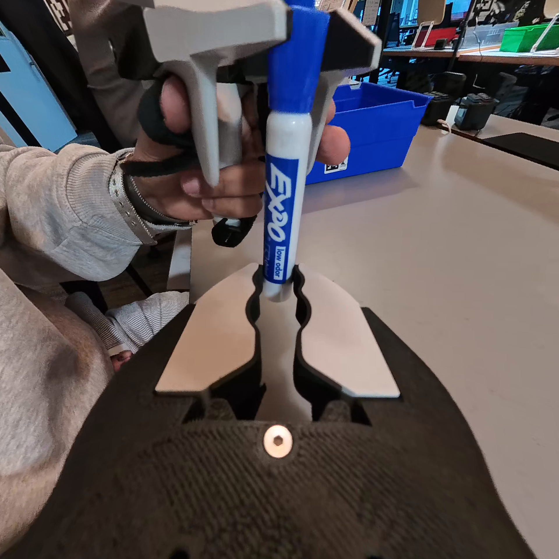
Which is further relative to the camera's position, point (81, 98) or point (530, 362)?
point (81, 98)

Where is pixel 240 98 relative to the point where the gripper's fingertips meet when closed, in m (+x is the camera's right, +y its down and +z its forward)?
(-0.024, -0.104, -0.002)

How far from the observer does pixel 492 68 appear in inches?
59.58

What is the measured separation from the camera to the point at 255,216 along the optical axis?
18.6cm

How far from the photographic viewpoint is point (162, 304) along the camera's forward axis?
0.348 metres

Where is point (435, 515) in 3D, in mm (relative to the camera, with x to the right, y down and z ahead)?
(27, 41, 41)

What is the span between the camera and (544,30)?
128.3 cm

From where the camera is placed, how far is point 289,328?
0.215 m

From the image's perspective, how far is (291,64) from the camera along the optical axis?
6.8cm

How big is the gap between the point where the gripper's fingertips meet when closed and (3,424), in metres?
0.210

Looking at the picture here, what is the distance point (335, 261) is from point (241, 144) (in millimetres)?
164

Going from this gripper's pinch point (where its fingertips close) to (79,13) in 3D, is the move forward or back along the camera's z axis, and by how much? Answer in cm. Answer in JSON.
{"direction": "forward", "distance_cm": 45.7}

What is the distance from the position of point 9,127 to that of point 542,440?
4487 millimetres

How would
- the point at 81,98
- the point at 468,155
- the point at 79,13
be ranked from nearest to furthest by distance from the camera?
the point at 468,155, the point at 79,13, the point at 81,98

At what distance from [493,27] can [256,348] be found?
2977 millimetres

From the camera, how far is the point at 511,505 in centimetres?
12.7

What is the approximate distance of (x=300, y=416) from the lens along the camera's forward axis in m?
0.165

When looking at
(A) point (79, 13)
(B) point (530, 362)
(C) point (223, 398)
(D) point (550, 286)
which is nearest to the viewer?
(C) point (223, 398)

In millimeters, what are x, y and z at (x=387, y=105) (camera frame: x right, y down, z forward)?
(156, -249, 336)

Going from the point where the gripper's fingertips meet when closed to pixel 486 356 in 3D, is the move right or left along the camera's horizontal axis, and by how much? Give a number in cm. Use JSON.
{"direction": "right", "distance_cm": 16.2}

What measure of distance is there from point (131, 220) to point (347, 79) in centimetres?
84.3

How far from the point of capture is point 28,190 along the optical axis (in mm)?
203

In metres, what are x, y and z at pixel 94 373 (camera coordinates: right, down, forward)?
(-0.187, 0.095, 0.236)

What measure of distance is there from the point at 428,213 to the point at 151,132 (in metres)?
0.340

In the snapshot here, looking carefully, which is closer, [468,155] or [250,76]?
[250,76]

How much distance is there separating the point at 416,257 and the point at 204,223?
0.286 m

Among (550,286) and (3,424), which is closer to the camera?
(3,424)
